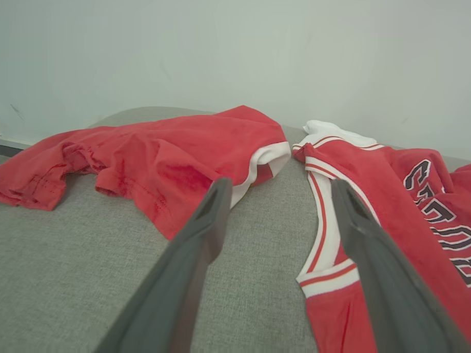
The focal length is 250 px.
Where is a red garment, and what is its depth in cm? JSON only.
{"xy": [159, 159], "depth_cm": 20.7}
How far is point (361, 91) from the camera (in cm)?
56.9
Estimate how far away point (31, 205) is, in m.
0.221
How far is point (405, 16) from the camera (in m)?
0.487
